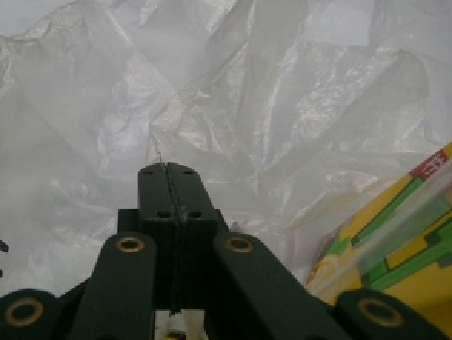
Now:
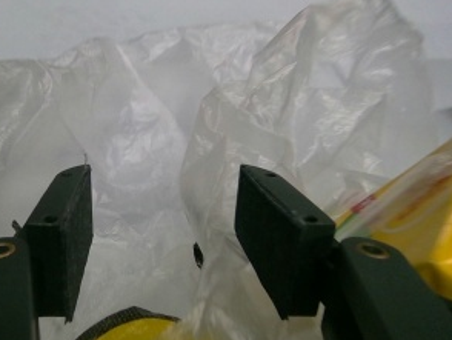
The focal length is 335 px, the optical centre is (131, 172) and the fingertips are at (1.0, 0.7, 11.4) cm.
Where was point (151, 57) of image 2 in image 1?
[143, 19]
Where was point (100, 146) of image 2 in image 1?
[88, 132]
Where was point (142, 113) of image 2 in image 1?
[138, 87]
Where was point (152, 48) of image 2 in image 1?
[143, 7]
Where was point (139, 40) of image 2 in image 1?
out of view
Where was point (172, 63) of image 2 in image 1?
[169, 23]
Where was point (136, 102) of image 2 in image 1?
[130, 74]
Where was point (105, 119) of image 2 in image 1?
[92, 98]
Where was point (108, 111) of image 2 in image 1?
[96, 88]
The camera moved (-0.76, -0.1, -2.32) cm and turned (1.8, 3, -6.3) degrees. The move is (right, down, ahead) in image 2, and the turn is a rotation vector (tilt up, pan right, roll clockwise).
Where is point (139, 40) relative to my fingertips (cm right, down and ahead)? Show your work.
In image 1: out of view, so can't triangulate
Depth by eye ~ 23.8 cm
Right of the camera = (x - centre x) * depth / focal length = (139 - 131) * 23.8 / 335 = 0.6 cm
Down from the camera = (y - centre y) * depth / focal length = (40 - 172) * 23.8 / 335 = -9.4 cm
From the fingertips = (right, down, depth) - fingertips = (0.6, -9.4, 23.8) - (1.0, 0.7, 11.4) = (-0.4, -10.1, 12.4) cm
Between the fingers? no
